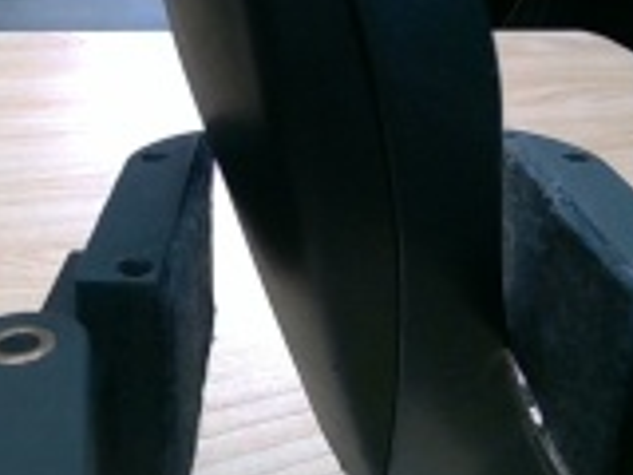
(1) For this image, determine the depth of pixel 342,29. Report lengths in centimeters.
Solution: 7.4
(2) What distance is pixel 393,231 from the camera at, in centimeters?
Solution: 8.0
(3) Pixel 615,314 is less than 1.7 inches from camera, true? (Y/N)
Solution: N
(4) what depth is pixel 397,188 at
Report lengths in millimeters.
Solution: 79
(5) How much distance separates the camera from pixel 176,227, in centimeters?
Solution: 8.3
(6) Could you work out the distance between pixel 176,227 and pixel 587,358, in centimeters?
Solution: 4.1
